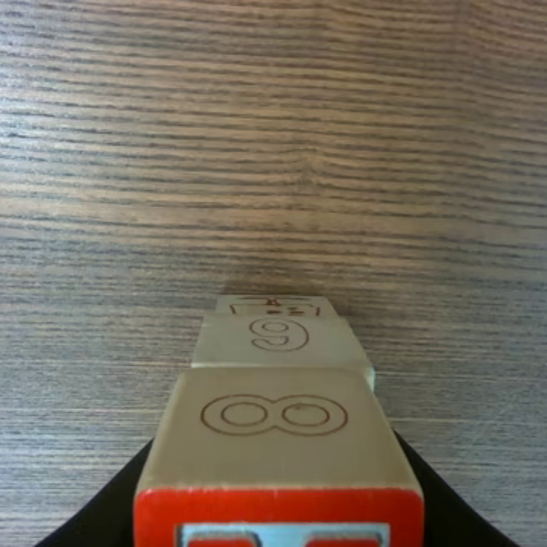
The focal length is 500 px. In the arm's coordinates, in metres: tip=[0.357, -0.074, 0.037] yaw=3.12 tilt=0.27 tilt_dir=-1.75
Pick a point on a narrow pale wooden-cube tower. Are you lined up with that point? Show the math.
Narrow pale wooden-cube tower: at (275, 471)
Going straight down, the gripper lands at: (268, 360)
Error right in the picture: about -0.001 m
Error up in the picture: about 0.014 m, after correcting for the viewing angle (in raw pixels, the point is below the landing spot)
Picture right, in the arm's axes = (cos(yaw), sin(yaw)) = (cos(3.12), sin(3.12)) = (-1.000, 0.022)
Picture up, in the arm's axes = (-sin(yaw), cos(yaw)) = (-0.022, -1.000)
Move = error right * picture right + error up * picture up = -0.001 * (-1.000, 0.022) + 0.014 * (-0.022, -1.000) = (0.001, -0.014) m
Target = tip + move = (0.357, -0.074) + (0.001, -0.014) = (0.358, -0.088) m
Distance to move = sqrt(0.001^2 + (-0.014)^2) = 0.014 m
Lined up (within 0.02 m)? 0.014 < 0.02, so yes
